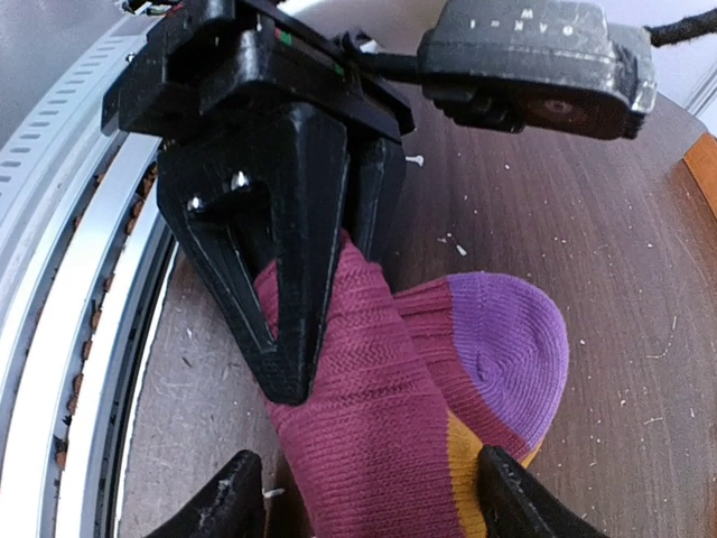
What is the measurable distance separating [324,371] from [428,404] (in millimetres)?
28

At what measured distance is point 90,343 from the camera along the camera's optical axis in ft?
0.395

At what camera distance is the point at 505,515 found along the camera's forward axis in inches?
2.75

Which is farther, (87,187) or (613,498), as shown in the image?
(87,187)

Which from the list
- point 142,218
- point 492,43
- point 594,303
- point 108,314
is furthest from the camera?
point 594,303

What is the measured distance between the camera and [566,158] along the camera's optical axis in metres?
0.243

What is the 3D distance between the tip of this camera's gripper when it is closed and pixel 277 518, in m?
0.043

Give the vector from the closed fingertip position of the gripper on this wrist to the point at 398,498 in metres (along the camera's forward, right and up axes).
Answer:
(-0.010, 0.007, -0.002)

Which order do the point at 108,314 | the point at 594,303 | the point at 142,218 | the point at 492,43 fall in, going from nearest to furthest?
1. the point at 492,43
2. the point at 108,314
3. the point at 142,218
4. the point at 594,303

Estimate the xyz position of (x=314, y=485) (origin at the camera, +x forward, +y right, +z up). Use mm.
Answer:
(88, -13, -57)

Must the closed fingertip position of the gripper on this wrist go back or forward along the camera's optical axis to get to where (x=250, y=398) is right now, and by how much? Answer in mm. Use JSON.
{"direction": "forward", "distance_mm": 32}

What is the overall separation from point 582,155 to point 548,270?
5.26 inches

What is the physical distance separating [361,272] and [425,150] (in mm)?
132

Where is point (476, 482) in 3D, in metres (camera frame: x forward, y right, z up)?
(0.087, 0.030, -0.058)

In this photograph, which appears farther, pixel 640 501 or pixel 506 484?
pixel 640 501

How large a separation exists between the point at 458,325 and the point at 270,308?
70 mm

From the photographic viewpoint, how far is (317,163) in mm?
90

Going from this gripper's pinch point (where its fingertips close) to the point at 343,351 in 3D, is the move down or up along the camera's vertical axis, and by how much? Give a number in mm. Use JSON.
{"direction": "up", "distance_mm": 33}

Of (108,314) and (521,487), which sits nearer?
(521,487)

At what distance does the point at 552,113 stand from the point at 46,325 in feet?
0.608

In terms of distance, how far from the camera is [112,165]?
0.524 feet

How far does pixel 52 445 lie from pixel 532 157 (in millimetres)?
298

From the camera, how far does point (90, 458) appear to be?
98 mm

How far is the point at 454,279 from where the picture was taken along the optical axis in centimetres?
14.2

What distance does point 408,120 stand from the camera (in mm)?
146

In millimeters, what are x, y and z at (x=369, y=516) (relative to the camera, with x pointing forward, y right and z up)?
(81, 1, -62)

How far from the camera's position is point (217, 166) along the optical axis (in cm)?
9.9
